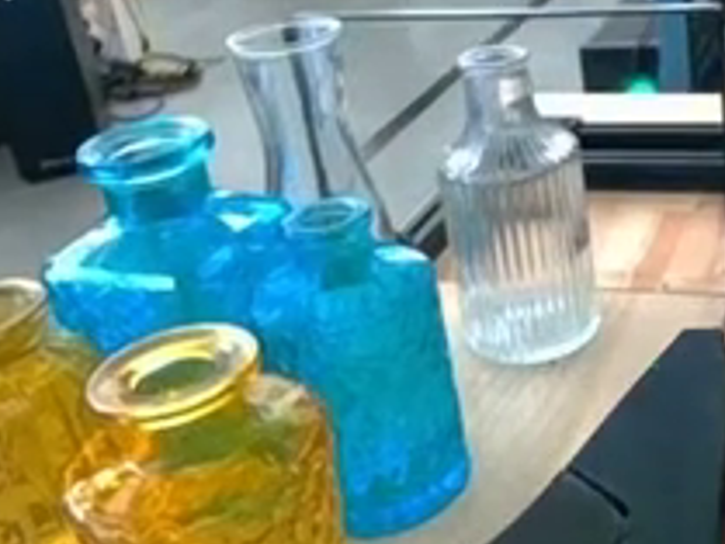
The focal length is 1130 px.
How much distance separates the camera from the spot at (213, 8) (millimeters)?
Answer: Close to 4682mm.
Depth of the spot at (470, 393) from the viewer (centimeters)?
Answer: I'd say 47cm.
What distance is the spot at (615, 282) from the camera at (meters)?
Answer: Its depth is about 0.61m.
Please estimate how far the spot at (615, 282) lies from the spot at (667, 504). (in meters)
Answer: 0.56m
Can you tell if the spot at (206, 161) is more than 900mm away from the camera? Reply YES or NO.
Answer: NO
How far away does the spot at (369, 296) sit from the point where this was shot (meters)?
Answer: Close to 0.39m.
